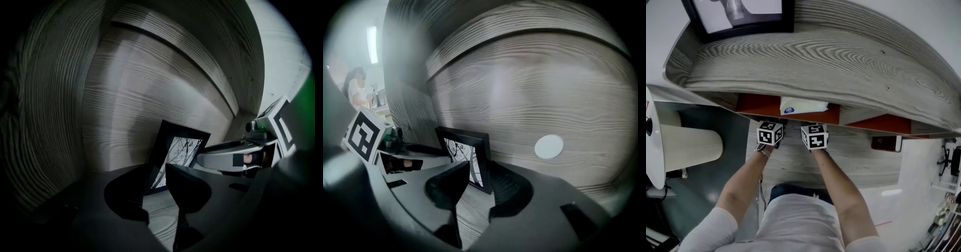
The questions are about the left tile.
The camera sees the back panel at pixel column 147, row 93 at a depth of 11.5 cm.
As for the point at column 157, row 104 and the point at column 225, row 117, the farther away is the point at column 225, row 117.
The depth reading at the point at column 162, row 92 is 12.4 cm.
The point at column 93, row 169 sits 11.9 cm from the camera.
